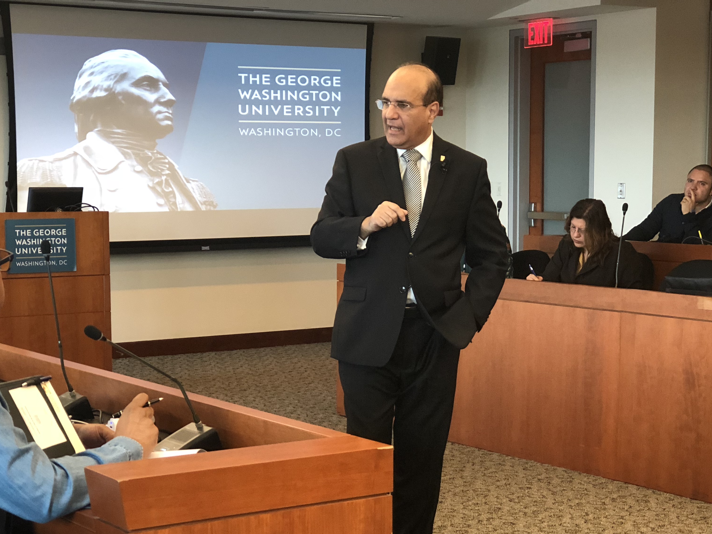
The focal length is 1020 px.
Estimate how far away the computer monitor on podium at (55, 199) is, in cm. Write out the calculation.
Edges: (27, 199), (82, 198)
True span across the line of sight ≈ 35.0 cm
Apparent span = √((82 - 27)² + (199 - 198)²) = 55 px
Depth = focal length · true span / apparent span = 1020 · 35.0 / 55 = 649.1 cm
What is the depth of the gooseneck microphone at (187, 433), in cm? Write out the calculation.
Edges: (90, 325), (183, 450)
True span across the line of sight ≈ 34.6 cm
Apparent span = √((183 - 90)² + (450 - 325)²) = 156 px
Depth = focal length · true span / apparent span = 1020 · 34.6 / 156 = 226.2 cm
